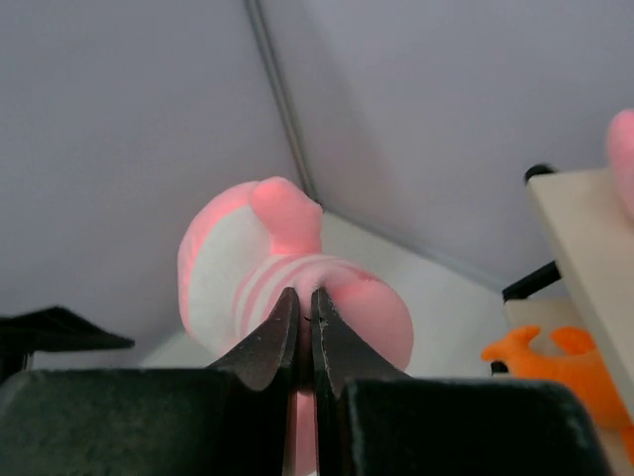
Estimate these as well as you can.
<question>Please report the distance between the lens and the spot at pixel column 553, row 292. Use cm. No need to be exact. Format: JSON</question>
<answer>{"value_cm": 51}</answer>
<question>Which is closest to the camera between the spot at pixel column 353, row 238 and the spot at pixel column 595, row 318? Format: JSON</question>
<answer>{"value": "spot at pixel column 595, row 318"}</answer>
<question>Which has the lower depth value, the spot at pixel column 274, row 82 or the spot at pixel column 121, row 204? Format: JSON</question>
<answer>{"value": "spot at pixel column 121, row 204"}</answer>
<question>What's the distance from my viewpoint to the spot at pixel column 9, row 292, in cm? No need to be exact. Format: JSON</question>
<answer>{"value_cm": 67}</answer>
